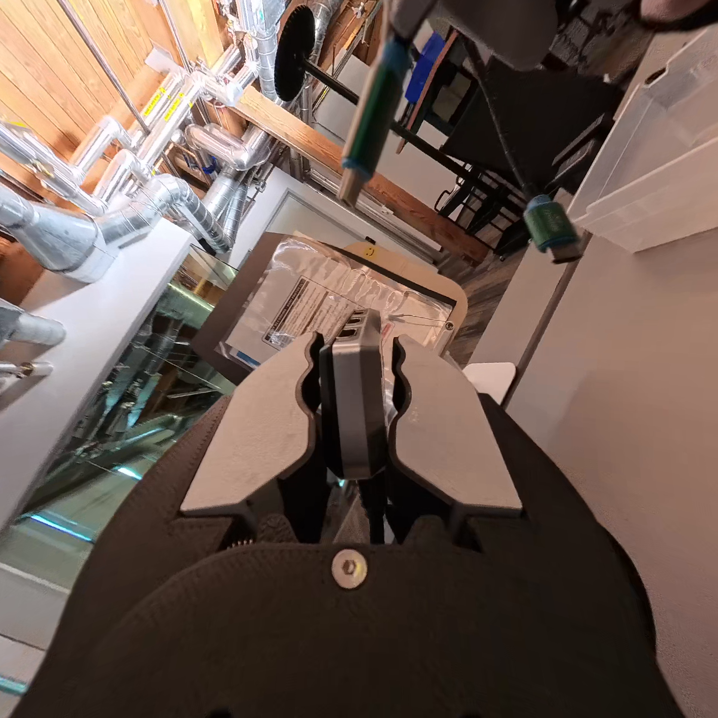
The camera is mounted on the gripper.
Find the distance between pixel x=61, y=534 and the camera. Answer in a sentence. It's 3.21 m away.
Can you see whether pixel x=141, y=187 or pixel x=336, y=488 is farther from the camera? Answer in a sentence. That would be pixel x=336, y=488.
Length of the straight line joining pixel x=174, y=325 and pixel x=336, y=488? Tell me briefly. Approximately 3.04 m.
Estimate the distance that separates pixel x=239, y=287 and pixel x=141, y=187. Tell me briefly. Just about 2.59 m.
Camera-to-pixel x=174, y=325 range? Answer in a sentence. The depth is 4.09 m.
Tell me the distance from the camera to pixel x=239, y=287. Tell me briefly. About 0.58 m.
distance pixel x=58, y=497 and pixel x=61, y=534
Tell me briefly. About 0.57 m, straight-line.
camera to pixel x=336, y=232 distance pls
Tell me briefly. About 4.20 m from the camera.
